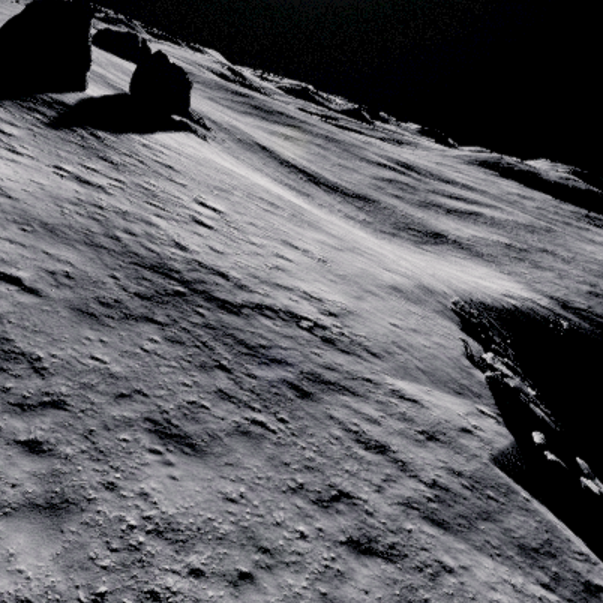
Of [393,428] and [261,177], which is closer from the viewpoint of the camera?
[393,428]

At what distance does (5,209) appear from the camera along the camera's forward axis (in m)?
14.3

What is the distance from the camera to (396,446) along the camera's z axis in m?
12.4

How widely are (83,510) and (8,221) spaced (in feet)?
32.5

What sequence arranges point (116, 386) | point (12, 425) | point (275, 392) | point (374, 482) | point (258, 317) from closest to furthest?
point (12, 425), point (116, 386), point (374, 482), point (275, 392), point (258, 317)

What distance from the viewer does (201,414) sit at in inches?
415

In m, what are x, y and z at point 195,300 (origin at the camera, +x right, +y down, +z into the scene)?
(-3.21, -0.10, 14.48)

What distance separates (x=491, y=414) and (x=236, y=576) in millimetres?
11608

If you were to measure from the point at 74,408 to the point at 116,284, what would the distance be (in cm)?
495

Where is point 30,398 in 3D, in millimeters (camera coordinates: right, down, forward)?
(-5000, 1726, 8980)

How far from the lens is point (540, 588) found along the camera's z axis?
10.5 m

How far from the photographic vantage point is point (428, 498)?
1120cm

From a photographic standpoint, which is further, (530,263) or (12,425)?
(530,263)

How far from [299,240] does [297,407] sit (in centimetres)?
1398

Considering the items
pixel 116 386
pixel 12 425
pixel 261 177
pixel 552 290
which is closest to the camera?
pixel 12 425

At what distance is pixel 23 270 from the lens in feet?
39.6

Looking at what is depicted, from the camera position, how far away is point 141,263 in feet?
49.4

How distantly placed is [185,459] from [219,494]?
0.92m

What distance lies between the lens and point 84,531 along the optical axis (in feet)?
24.5

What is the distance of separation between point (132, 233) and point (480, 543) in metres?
13.4

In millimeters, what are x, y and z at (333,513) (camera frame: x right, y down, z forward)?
(584, 3923, 9728)

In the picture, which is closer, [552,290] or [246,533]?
[246,533]

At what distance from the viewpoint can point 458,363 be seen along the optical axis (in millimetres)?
19195
